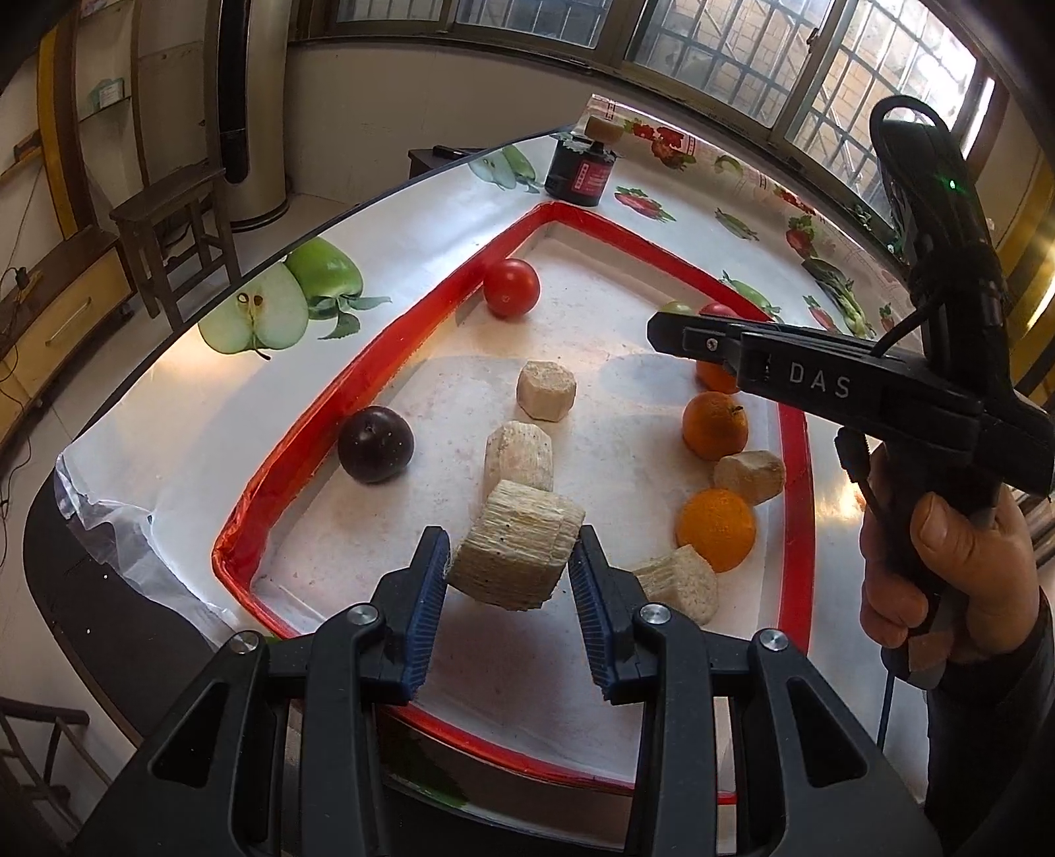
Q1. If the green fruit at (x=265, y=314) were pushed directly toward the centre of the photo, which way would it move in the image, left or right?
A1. Right

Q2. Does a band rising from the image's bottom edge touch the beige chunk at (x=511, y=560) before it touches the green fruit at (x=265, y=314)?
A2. Yes

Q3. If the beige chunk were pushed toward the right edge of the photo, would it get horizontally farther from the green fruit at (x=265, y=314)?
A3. Yes

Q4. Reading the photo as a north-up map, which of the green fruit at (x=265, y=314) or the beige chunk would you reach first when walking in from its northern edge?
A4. The green fruit

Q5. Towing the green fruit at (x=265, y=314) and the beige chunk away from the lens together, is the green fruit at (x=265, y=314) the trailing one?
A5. No

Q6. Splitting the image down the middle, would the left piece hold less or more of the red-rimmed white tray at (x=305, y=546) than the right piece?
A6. More

